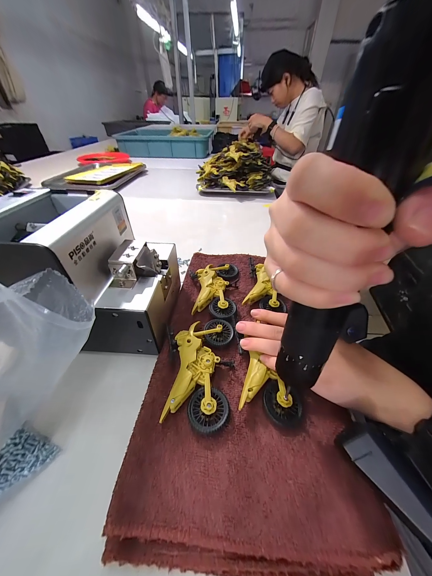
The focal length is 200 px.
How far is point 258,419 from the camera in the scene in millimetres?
189

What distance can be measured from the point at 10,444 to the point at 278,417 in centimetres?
21.7

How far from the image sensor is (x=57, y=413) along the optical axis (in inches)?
7.59

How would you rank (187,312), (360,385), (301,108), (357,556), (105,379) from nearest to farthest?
(357,556), (360,385), (105,379), (187,312), (301,108)

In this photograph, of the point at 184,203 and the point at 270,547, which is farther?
the point at 184,203

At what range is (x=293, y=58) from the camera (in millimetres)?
1066

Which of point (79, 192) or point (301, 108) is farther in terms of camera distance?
point (301, 108)

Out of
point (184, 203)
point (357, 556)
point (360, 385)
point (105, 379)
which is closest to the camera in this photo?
point (357, 556)

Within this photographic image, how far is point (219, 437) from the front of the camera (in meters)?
0.177

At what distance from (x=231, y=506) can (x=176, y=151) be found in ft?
4.164

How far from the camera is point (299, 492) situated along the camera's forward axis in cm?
15.0

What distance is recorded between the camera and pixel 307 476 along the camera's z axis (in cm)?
15.6

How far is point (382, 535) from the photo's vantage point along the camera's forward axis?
5.35 inches

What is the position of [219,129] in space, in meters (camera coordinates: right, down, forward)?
(0.024, -1.132, 1.441)

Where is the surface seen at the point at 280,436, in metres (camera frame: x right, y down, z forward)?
(0.057, 0.131, 0.178)

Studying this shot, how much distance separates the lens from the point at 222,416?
18.2cm

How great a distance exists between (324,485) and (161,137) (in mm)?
1287

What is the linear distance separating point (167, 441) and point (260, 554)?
0.299ft

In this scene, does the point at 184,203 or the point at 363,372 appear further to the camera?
the point at 184,203

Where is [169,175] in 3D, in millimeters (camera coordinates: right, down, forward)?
(-192, -466, 840)

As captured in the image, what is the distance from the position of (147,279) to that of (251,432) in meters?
0.178

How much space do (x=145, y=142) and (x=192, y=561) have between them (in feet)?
4.264

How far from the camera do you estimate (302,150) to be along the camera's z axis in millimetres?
1126
